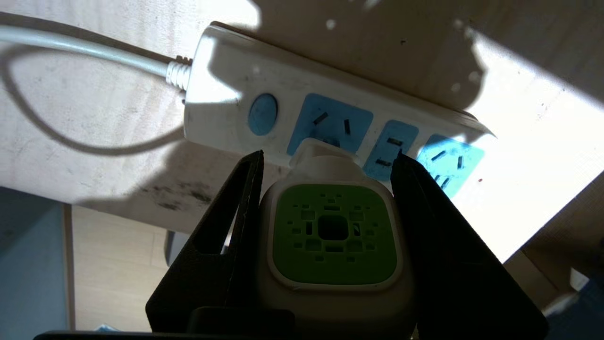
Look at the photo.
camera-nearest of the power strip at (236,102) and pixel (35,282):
the power strip at (236,102)
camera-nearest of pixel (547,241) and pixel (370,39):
pixel (370,39)
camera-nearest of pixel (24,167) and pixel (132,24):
pixel (132,24)
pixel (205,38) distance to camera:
14 cm
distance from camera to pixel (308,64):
16 cm
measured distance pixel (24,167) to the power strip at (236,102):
14 cm
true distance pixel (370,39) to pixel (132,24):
12 cm
